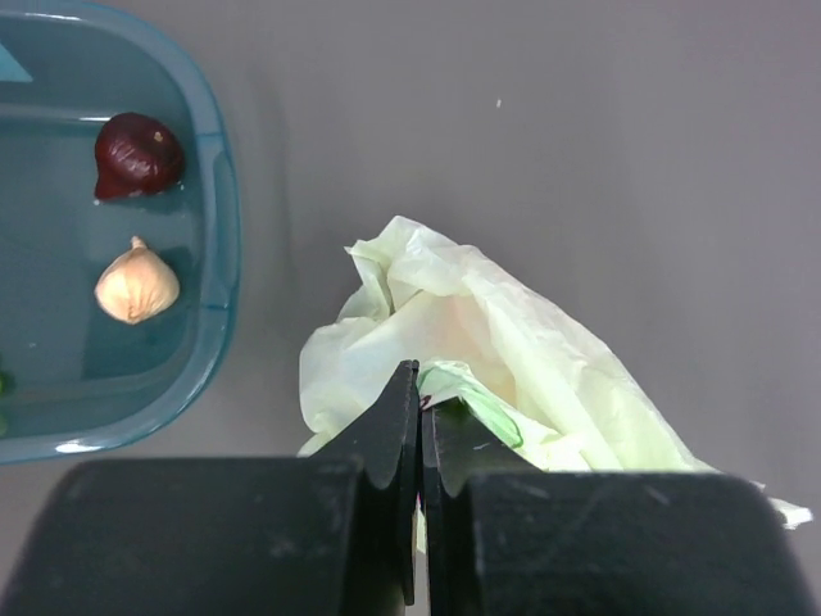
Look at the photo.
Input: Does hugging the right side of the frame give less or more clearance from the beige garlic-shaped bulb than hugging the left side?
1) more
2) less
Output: 1
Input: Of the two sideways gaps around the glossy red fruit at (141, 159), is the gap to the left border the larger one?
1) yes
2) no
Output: 2
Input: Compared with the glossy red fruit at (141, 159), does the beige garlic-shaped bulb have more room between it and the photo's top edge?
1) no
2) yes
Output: 2
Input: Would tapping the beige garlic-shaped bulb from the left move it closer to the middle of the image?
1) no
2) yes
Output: 2
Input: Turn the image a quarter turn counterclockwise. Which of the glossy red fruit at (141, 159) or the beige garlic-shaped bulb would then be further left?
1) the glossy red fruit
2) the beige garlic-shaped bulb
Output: 1
